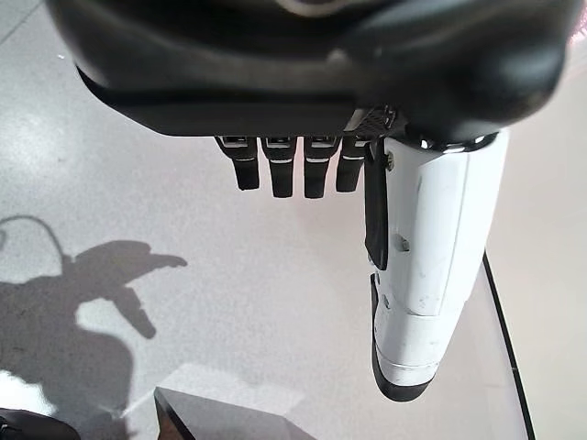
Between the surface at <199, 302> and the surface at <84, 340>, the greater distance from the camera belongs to the surface at <199, 302>.
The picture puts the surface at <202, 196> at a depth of 65.0 centimetres.
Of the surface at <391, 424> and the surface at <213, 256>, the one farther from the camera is the surface at <391, 424>.
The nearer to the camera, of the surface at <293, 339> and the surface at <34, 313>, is the surface at <34, 313>.
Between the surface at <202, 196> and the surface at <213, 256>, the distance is 13.4 centimetres.
